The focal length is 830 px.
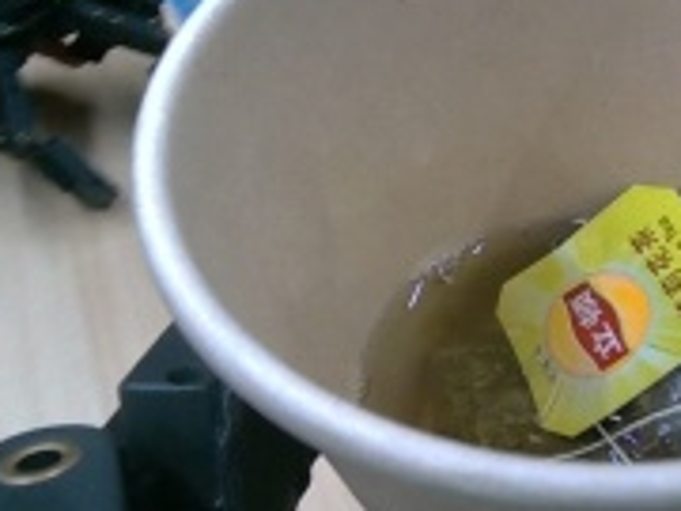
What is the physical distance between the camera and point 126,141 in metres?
0.47

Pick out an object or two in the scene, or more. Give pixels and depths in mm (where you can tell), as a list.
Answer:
- yellow tag (622, 316)
- cup (607, 70): 105 mm

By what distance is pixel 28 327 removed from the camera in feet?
1.28

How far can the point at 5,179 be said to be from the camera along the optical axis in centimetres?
46.0

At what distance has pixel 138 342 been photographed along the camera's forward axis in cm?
37.7

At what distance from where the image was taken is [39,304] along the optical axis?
0.40 meters

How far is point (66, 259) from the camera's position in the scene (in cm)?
41.7

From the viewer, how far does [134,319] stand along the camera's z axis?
38.6cm

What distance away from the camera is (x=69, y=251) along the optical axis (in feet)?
1.38

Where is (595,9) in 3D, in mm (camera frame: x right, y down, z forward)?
(31, -31, 97)

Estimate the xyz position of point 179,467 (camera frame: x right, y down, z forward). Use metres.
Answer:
(-0.013, 0.018, 0.073)
